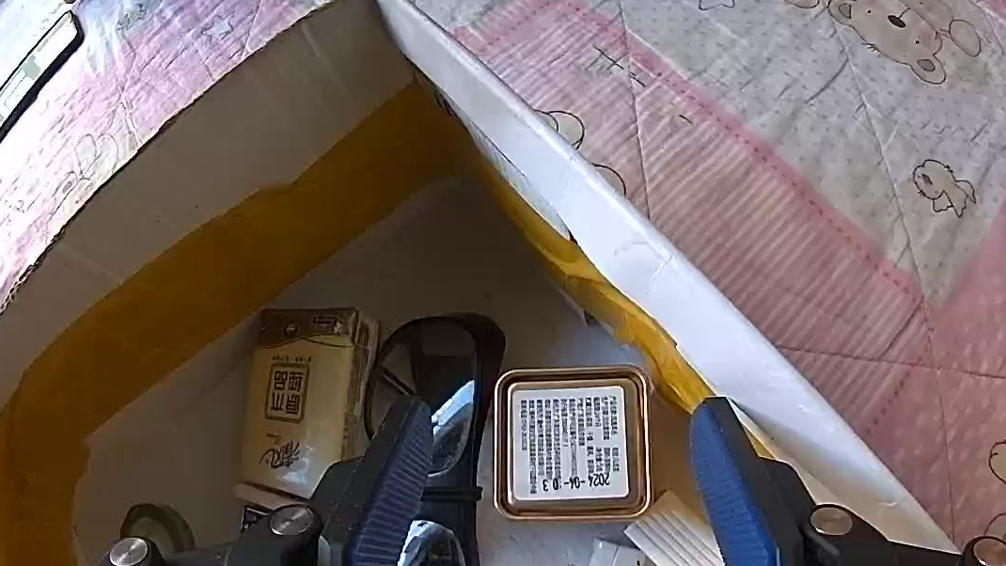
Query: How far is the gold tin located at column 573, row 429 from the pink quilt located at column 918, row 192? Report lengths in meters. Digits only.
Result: 0.201
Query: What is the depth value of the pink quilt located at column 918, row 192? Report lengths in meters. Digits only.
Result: 0.239
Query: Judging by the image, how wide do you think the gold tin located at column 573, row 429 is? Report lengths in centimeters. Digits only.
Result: 4.6
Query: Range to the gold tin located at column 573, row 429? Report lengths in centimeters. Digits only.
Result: 16.8
